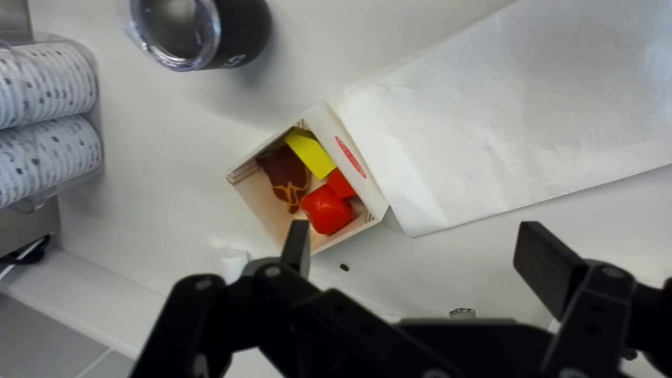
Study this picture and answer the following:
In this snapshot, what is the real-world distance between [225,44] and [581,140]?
332 mm

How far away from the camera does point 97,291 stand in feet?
2.20

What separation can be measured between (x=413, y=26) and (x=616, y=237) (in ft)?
0.94

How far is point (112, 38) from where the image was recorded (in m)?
0.48

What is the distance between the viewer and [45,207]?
2.139 feet

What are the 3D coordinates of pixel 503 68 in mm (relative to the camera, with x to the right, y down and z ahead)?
(150, -111, 351)

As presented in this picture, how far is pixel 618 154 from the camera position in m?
0.35

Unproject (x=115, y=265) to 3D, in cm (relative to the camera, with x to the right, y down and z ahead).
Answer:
(-37.8, 12.7, 65.5)

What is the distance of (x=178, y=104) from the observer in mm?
486

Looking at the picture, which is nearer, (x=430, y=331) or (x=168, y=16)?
(x=430, y=331)

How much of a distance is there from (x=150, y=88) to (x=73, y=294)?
42.7 centimetres

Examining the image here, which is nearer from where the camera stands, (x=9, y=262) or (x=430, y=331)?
(x=430, y=331)

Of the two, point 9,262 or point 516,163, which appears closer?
point 516,163

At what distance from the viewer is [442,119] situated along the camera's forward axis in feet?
1.26

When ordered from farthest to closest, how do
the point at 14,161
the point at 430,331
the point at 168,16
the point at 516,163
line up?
the point at 14,161 → the point at 516,163 → the point at 168,16 → the point at 430,331

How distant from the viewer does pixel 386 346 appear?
0.257 ft

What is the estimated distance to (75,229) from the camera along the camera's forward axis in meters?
0.65

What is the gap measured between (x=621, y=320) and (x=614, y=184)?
34.2 cm

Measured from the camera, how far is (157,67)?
1.555 feet

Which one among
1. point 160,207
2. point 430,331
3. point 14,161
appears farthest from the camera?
point 160,207

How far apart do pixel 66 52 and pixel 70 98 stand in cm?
5.9

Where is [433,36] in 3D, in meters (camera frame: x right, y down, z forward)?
(0.090, -0.145, 0.363)

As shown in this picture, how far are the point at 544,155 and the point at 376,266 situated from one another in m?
0.23
